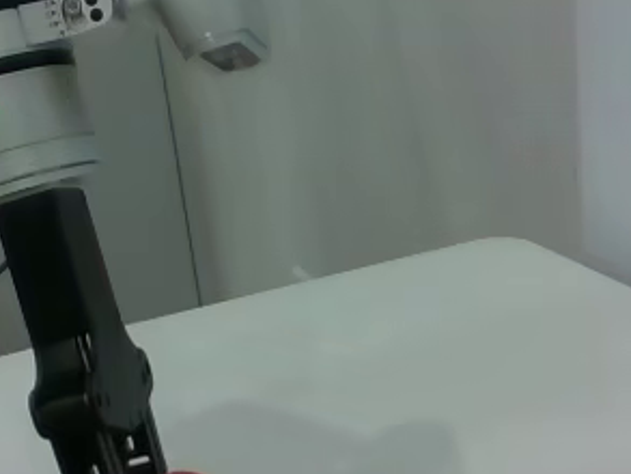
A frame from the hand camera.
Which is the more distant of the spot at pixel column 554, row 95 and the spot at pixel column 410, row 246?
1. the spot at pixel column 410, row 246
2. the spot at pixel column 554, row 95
1

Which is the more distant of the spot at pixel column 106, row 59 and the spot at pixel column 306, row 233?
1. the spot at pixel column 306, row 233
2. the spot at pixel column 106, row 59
2

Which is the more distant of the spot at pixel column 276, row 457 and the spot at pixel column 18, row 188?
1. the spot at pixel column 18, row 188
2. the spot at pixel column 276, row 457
2

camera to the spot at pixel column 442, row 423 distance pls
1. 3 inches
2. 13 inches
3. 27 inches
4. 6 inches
3

